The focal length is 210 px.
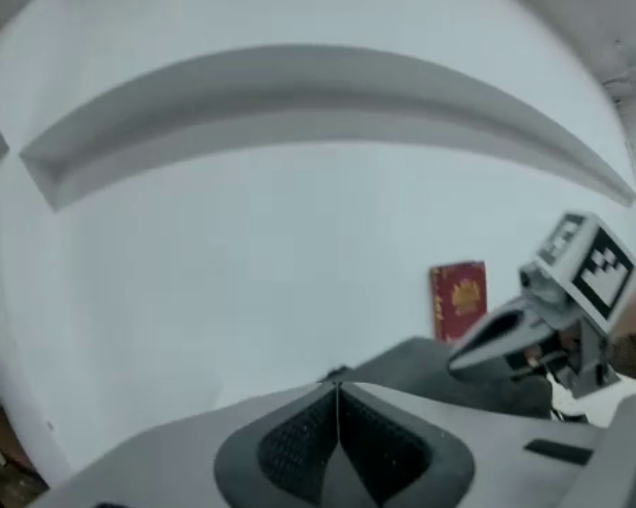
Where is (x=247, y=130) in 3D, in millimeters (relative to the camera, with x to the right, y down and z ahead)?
(-176, -306, 480)

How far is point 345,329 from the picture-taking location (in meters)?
0.498

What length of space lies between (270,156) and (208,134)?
0.172 meters

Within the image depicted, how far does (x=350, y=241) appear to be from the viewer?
0.508 m

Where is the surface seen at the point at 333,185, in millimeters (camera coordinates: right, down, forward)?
(36, -167, 506)

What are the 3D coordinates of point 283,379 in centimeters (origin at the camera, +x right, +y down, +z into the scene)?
(-9.3, 31.1, 47.0)

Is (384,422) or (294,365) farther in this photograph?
(294,365)

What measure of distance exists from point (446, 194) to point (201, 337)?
2.503 feet

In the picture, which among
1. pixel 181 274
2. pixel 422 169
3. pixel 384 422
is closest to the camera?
pixel 384 422

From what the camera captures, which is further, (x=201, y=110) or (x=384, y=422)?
(x=201, y=110)

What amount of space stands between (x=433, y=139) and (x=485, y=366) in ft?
2.090

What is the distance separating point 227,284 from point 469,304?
63.3cm

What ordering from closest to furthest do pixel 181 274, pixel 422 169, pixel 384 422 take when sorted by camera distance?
pixel 384 422, pixel 181 274, pixel 422 169

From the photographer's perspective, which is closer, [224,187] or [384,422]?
[384,422]

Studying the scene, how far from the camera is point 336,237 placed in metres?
0.504

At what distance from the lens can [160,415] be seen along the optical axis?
416 mm

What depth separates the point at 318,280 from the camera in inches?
19.52

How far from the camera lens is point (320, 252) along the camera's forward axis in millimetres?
499

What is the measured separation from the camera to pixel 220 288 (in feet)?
1.531

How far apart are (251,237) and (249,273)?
3.27 inches

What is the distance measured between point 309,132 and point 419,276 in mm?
470

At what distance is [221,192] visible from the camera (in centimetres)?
47.3

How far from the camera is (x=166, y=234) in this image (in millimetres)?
454
